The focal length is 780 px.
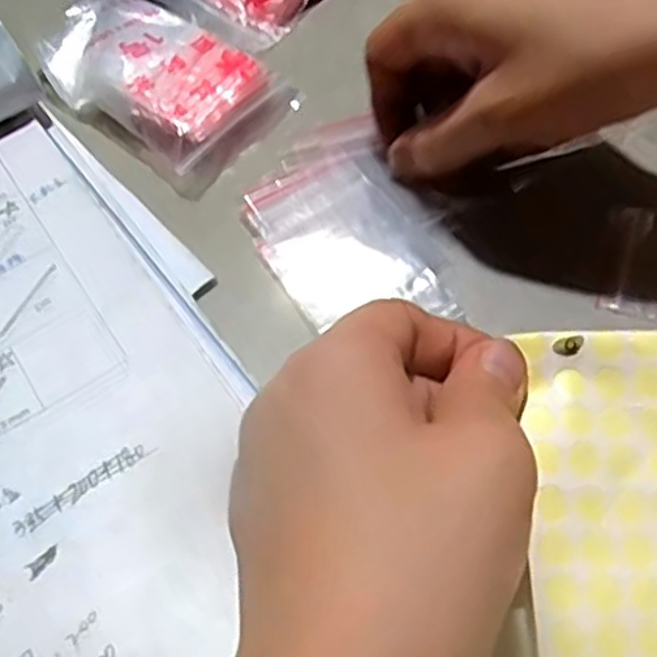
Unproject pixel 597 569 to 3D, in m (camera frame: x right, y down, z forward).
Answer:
(0.074, 0.066, 0.215)

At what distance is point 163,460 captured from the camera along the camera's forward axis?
25.6cm

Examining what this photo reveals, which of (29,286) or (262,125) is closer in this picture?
(29,286)

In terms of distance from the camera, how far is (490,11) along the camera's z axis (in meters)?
0.26

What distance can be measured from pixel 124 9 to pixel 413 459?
0.943ft

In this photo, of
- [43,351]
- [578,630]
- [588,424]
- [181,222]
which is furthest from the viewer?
[181,222]

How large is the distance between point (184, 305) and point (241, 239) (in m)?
0.04

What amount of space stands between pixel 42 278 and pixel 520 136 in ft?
0.60

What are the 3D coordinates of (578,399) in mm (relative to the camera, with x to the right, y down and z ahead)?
(75, 21, 235)

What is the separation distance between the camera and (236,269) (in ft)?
1.01

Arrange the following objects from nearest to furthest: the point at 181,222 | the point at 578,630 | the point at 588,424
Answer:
the point at 578,630
the point at 588,424
the point at 181,222

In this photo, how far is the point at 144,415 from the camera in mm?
266

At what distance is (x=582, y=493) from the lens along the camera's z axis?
0.732 ft

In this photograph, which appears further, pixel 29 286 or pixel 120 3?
pixel 120 3

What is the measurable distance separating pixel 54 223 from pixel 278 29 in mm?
154

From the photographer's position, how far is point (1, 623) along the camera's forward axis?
0.759 ft

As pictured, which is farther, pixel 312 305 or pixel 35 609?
pixel 312 305

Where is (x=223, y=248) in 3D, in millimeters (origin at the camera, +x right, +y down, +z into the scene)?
(-42, -32, 312)

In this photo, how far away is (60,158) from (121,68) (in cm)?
4.9

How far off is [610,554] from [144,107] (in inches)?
9.94

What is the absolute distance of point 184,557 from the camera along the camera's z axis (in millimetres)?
239

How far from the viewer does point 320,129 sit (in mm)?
335

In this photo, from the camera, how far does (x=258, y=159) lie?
1.104ft
